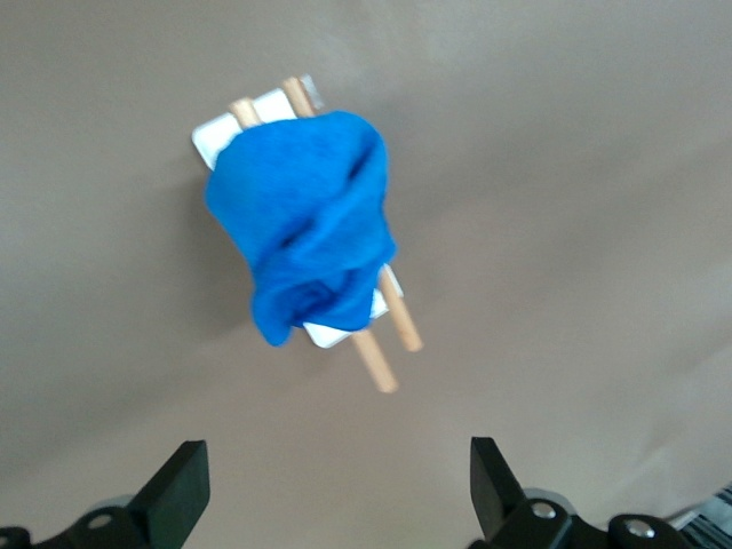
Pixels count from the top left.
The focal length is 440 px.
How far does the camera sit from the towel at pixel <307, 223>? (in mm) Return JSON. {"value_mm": 255}
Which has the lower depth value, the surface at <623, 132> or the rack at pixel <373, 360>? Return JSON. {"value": "rack at pixel <373, 360>"}
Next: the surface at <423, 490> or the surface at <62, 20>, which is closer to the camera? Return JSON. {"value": "surface at <62, 20>"}
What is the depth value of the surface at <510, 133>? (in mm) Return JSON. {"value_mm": 484}
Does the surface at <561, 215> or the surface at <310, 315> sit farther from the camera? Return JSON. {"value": "surface at <561, 215>"}
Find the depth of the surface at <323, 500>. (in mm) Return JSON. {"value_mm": 515}
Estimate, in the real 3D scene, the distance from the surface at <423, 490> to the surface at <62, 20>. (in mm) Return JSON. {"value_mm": 600}
